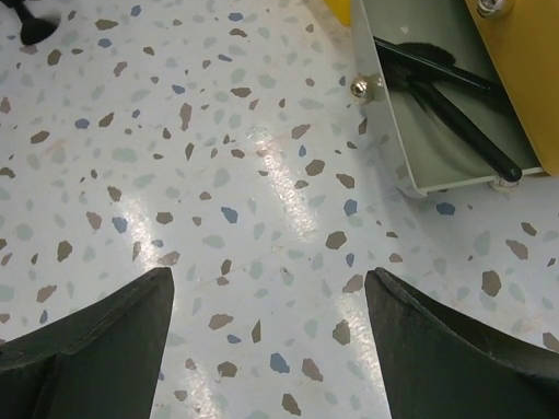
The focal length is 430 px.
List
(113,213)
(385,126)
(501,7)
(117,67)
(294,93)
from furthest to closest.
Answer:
(117,67), (294,93), (113,213), (385,126), (501,7)

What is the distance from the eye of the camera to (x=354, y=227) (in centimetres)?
37.6

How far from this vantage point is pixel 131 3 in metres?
0.486

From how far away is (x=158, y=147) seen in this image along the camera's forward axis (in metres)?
0.419

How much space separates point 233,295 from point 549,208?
0.917ft

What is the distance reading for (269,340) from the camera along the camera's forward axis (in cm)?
34.8

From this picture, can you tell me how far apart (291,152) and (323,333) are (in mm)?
166

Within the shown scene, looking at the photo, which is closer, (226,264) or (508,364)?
(508,364)

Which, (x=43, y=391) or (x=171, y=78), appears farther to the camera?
(x=171, y=78)

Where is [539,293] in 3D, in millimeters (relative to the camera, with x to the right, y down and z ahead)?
(209, 68, 345)

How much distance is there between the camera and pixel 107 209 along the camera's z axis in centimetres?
40.1

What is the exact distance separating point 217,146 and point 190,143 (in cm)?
2.6

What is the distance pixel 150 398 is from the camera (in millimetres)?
123

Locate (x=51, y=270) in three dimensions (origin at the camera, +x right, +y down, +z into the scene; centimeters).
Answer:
(-20.8, 5.6, 38.4)

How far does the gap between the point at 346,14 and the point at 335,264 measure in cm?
24.8

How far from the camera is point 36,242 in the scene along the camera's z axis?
15.54 inches

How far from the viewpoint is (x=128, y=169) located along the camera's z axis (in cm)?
41.4

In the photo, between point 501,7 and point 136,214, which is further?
point 136,214

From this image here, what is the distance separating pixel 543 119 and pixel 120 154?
0.352 meters

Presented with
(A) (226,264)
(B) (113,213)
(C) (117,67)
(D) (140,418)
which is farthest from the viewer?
(C) (117,67)

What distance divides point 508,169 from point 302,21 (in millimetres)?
279

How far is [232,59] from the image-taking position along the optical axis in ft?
1.469

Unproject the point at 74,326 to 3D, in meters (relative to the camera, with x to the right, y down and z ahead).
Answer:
(-0.044, 0.025, 0.091)
